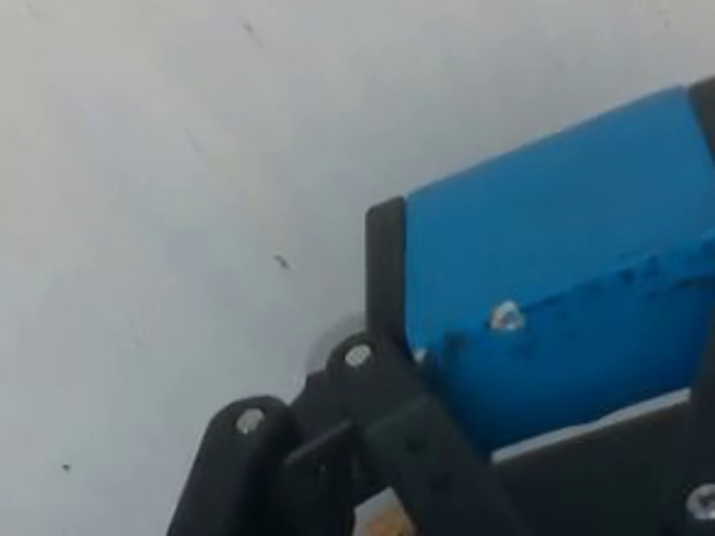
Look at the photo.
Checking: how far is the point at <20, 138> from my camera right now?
0.429 m.
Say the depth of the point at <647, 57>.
0.390 m.
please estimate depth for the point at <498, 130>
0.406 m.
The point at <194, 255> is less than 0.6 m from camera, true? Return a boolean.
True
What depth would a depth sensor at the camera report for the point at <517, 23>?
0.391 m.
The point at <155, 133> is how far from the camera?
0.422 m.
